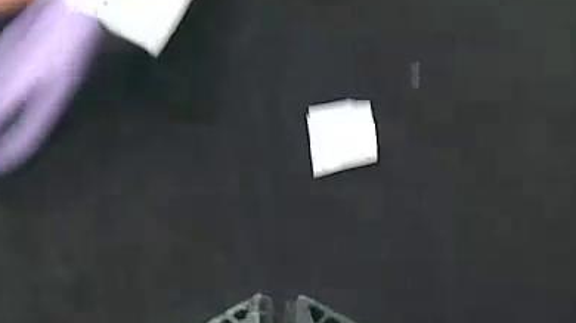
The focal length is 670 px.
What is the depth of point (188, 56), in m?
0.220
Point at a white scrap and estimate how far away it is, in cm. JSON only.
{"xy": [341, 139], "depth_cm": 22.0}
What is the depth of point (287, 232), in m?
0.207
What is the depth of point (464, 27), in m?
0.243
